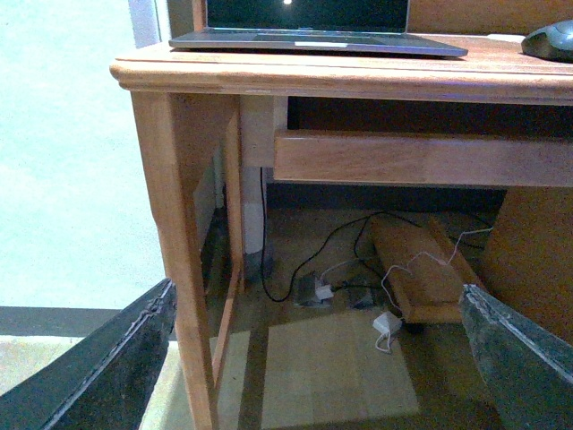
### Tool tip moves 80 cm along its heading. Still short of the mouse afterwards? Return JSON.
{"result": false}

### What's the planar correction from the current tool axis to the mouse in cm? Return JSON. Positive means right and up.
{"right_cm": 27.1, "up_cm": 4.4}

